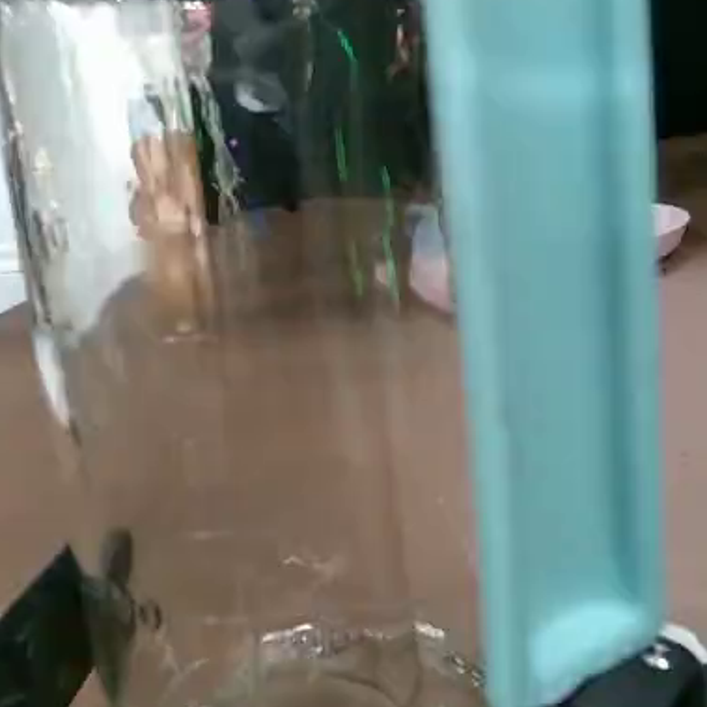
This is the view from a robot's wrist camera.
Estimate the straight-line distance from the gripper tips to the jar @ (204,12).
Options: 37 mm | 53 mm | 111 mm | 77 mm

111 mm

